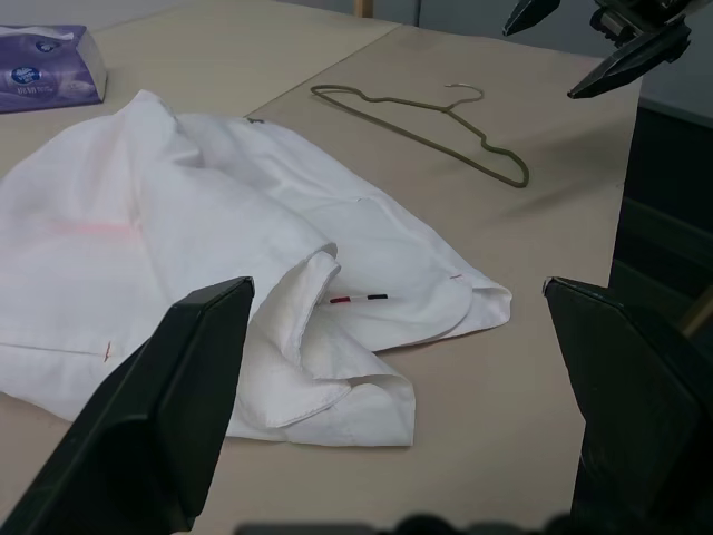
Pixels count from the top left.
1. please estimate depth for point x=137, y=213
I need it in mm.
260
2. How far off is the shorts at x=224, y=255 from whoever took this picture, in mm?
221
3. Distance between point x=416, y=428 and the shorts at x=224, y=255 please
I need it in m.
0.127
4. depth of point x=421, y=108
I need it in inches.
19.6
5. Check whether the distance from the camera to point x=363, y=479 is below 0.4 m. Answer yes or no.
Yes
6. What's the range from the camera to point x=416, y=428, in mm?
213
